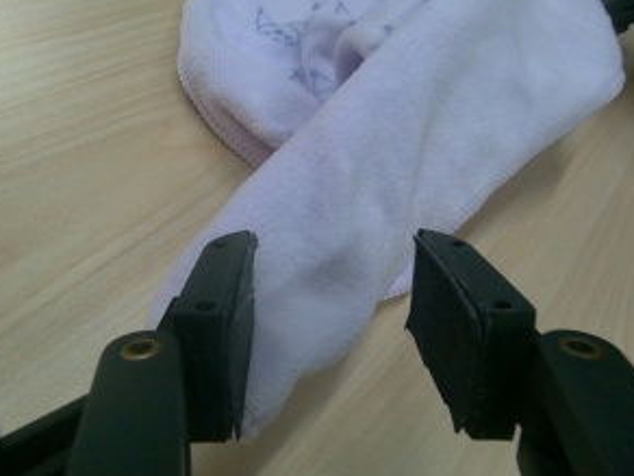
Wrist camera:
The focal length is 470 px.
1. Where along the depth axis is the surface at <370, 294>, counting from the camera? Answer in centimeters.
13.3 centimeters
2. When you look at this photo, can you tell me which of the two, the surface at <381, 174> or the surface at <168, 351>, is positioned farther away from the camera that took it?
the surface at <381, 174>
3. What's the depth of the surface at <183, 68> in this frame? Answer in centimeters.
19.3 centimeters
4. What distance is there between the surface at <66, 151> and the surface at <611, 188>? Answer in centimeters.
26.0 centimeters
5. What is the depth value of the surface at <66, 151>? Answer in centimeters.
15.6 centimeters
6. Does the surface at <611, 188> lie farther from the camera than the surface at <270, 111>? (Y/N)
Y
7. Distance of the surface at <183, 68> relative to the surface at <270, 111>? Answer in centimeters.
4.5 centimeters
